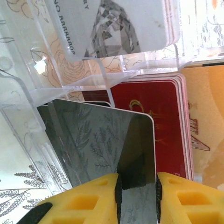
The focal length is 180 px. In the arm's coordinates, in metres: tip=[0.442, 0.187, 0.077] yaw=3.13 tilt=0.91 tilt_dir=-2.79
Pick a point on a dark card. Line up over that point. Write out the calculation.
Dark card: pixel (102, 140)
Going straight down, the gripper lands at: (138, 181)
Gap right in the picture ≈ -0.010 m
Gap up in the picture ≈ 0.021 m
Picture right, in the arm's axes = (cos(yaw), sin(yaw)) = (cos(3.13), sin(3.13)) = (-1.000, 0.012)
Picture up, in the arm's axes = (-sin(yaw), cos(yaw)) = (-0.012, -1.000)
Move = gap right × picture right + gap up × picture up = -0.010 × (-1.000, 0.012) + 0.021 × (-0.012, -1.000) = (0.010, -0.021) m
New position = tip + move = (0.442, 0.187) + (0.010, -0.021) = (0.452, 0.166) m
Length of the move = √(0.010² + (-0.021)²) = 0.023 m
Lined up before the move (within 0.02 m)? 0.023 ≥ 0.02, so no
